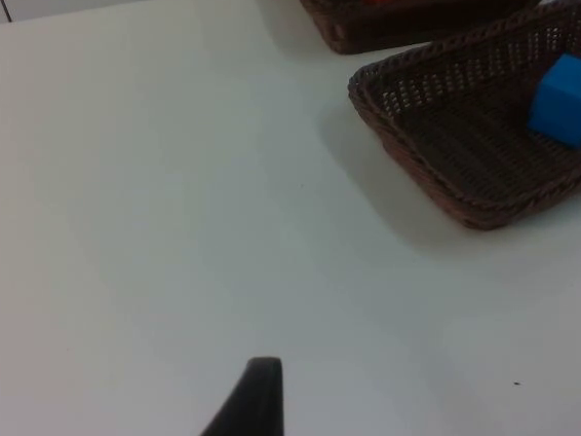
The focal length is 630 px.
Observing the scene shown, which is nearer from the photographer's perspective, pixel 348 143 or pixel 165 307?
pixel 165 307

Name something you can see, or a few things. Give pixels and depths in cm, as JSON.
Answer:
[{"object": "white table", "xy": [172, 225], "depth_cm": 51.2}]

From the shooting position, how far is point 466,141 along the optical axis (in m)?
0.553

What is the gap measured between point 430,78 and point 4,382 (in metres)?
0.418

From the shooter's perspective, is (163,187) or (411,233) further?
(163,187)

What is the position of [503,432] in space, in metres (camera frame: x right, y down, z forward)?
(0.134, 0.135, 0.396)

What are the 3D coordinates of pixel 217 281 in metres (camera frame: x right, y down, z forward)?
(-0.055, 0.048, 0.475)

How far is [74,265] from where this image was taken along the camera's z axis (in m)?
0.486

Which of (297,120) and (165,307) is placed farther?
(297,120)

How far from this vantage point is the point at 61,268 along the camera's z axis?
0.484 m

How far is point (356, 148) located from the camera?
56.8 centimetres

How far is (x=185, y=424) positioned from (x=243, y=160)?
242 mm

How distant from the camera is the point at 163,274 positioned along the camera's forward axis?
480 millimetres

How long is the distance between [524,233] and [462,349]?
0.123 m

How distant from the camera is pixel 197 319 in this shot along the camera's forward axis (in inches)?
17.83

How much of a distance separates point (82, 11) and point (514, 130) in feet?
1.587

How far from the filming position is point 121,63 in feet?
2.152

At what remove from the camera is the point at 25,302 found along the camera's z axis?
464 mm
